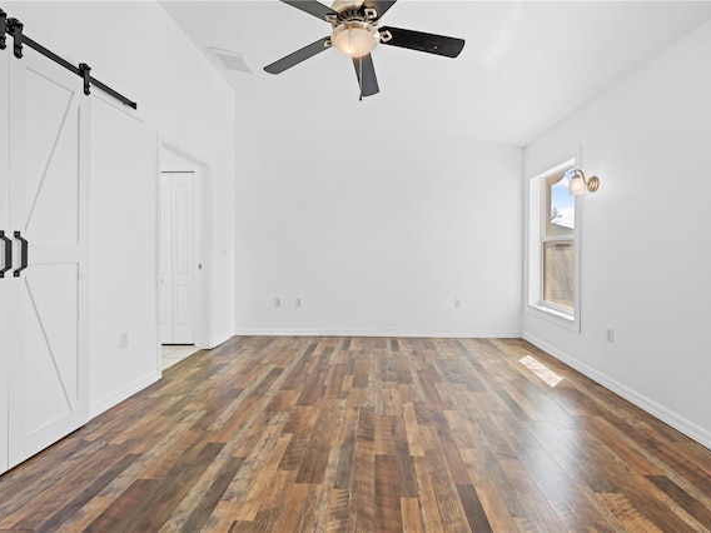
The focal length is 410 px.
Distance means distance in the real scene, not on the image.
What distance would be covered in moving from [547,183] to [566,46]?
2.45m

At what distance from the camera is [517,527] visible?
1.59m

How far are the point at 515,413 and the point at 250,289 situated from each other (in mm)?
3826

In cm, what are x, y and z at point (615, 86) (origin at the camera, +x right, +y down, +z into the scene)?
(208, -144, 321)

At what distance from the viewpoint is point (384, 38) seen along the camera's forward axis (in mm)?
2330

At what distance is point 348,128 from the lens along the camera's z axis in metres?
5.52

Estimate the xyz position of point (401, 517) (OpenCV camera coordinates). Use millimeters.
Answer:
(188, 1025, 1663)

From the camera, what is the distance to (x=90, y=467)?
2123mm

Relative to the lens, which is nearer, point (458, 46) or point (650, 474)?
point (650, 474)

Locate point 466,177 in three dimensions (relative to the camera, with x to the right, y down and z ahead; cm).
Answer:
(149, -120, 544)

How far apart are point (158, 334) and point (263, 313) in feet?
6.56

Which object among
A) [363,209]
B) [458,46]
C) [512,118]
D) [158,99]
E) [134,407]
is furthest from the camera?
[363,209]

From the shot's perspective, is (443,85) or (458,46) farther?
(443,85)

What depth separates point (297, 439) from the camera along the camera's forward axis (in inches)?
94.5

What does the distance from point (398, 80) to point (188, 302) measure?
3.46m

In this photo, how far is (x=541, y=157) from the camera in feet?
15.6

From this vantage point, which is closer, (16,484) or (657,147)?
(16,484)

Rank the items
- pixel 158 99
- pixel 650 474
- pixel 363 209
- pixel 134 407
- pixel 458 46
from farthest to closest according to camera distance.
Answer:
pixel 363 209, pixel 158 99, pixel 134 407, pixel 458 46, pixel 650 474

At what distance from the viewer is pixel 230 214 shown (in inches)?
214

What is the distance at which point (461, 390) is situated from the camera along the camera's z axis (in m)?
3.26

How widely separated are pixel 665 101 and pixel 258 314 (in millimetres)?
4798

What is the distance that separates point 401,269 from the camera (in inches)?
216

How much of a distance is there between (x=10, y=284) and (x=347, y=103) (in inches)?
159
